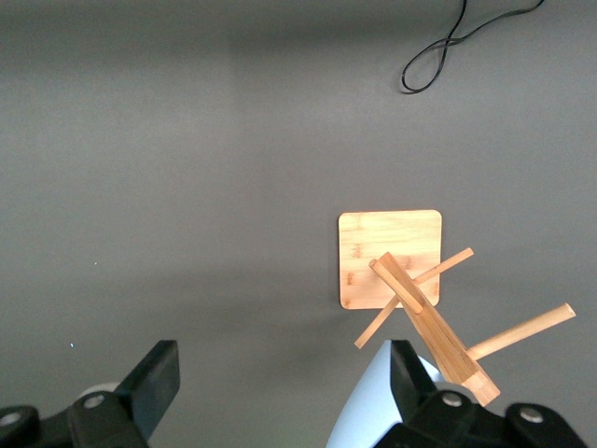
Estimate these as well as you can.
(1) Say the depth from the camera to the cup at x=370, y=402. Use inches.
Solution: Around 12.3 in.
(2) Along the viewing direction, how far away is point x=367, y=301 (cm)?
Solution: Maybe 59.5 cm.
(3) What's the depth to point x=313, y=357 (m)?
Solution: Roughly 0.627 m from the viewpoint.
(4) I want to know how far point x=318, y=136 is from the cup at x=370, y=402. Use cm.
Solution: Roughly 38.1 cm.
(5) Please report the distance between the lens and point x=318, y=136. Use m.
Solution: 0.556 m.
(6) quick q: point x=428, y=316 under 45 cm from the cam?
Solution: Yes.
